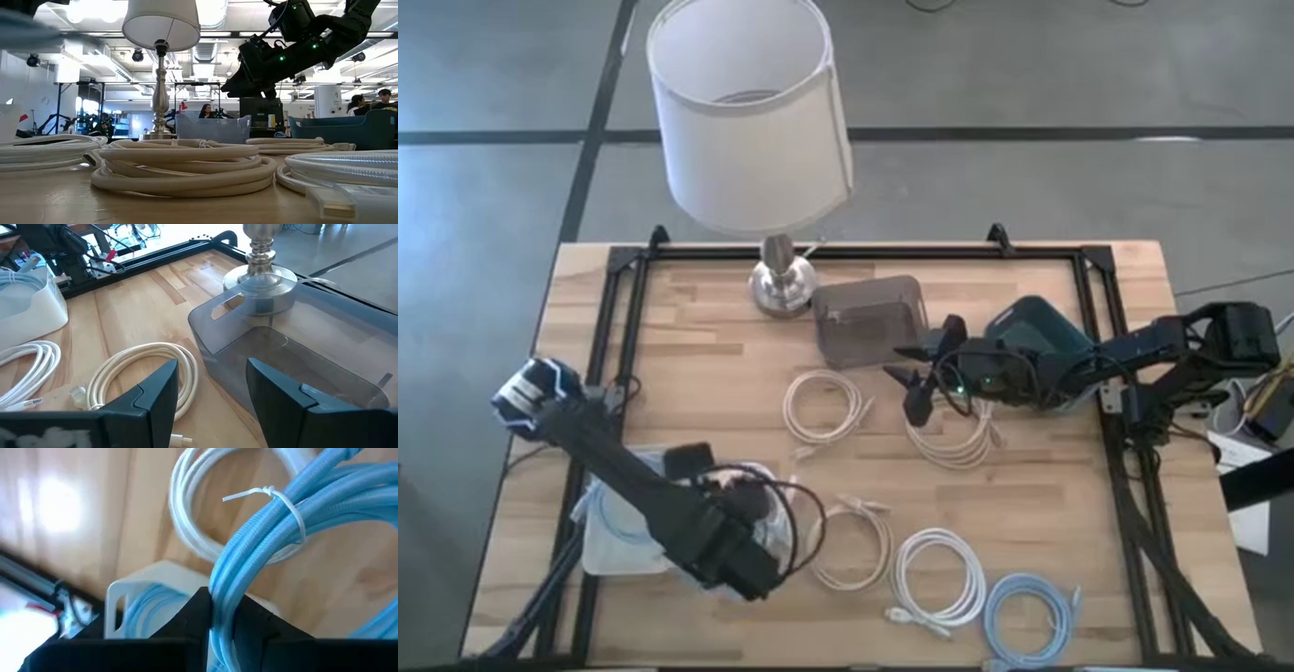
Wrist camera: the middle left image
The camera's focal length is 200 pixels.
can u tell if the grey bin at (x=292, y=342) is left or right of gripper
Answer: From what I can see, right.
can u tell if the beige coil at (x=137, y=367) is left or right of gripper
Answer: From what I can see, left.
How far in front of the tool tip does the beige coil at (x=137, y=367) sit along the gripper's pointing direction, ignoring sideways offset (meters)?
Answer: Approx. 0.162 m.
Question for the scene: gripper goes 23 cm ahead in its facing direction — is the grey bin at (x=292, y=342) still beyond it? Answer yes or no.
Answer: no
